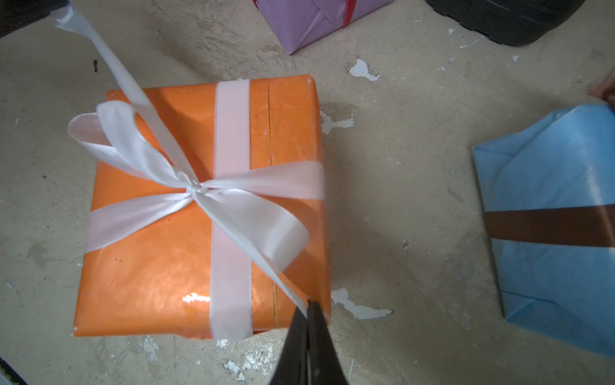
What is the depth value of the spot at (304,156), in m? 0.124 m
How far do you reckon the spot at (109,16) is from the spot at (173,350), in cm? 33.9 cm
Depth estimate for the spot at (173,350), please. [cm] 17.4 cm
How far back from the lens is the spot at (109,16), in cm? 24.9 cm
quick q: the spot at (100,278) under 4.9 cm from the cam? No
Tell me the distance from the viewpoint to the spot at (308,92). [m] 0.133 m
